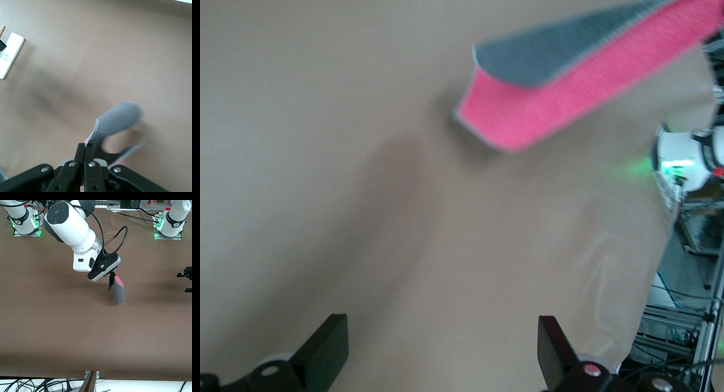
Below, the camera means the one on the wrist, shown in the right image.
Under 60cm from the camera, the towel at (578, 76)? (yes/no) yes
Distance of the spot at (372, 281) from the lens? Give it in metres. 0.438m
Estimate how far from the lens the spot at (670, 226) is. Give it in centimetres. 100.7cm
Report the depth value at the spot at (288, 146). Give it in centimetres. 38.8cm
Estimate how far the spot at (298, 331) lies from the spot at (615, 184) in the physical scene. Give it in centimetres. 75.8cm
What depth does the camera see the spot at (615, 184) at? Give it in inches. 32.2in
